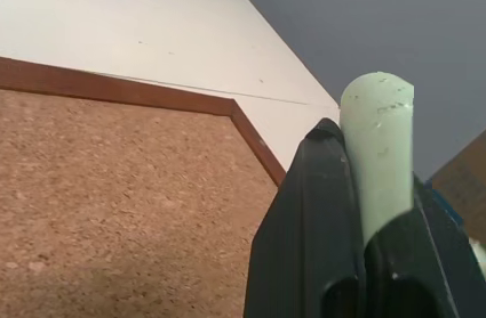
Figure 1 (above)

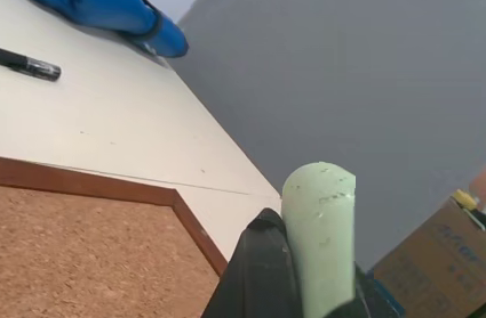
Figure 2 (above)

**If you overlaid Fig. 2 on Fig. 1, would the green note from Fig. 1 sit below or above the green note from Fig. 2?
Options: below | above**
above

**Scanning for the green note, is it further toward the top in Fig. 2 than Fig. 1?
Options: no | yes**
no

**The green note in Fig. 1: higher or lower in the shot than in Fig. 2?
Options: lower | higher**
higher

